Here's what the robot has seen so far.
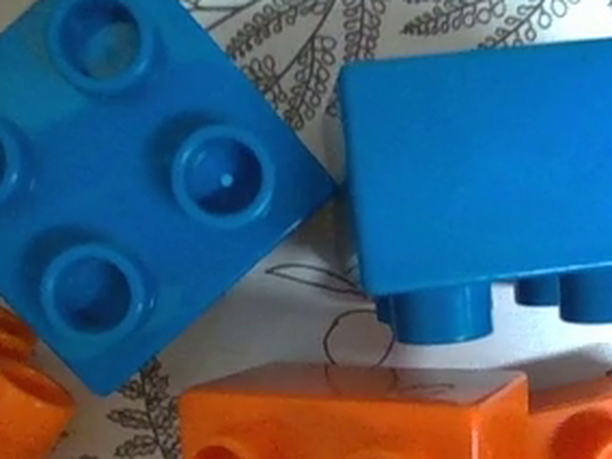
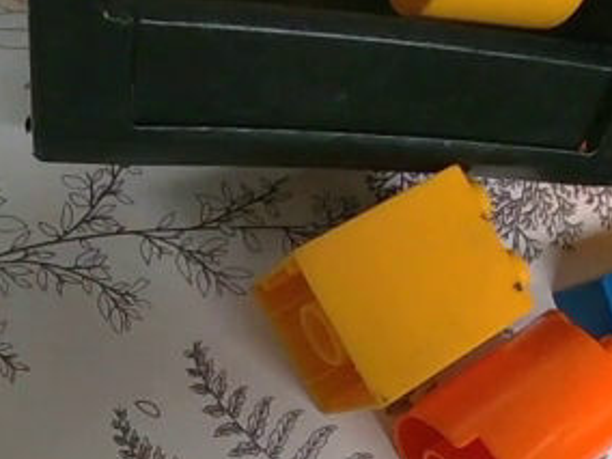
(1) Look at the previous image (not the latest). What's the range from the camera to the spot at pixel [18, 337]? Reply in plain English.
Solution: Along the camera's viewing axis, the spot at pixel [18, 337] is 94 millimetres out.
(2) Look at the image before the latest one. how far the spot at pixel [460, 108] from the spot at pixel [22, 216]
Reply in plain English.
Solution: Going straight from the spot at pixel [460, 108] to the spot at pixel [22, 216] covers 41 millimetres.
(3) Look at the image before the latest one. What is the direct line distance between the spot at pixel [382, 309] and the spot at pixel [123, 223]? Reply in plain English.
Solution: The real-world distance between the spot at pixel [382, 309] and the spot at pixel [123, 223] is approximately 27 millimetres.
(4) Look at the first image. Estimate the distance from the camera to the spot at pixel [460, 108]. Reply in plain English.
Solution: The range from the camera to the spot at pixel [460, 108] is 70 millimetres.
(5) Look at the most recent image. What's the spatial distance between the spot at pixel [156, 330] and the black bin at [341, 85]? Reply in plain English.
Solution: A straight line from the spot at pixel [156, 330] to the black bin at [341, 85] would be 60 millimetres long.
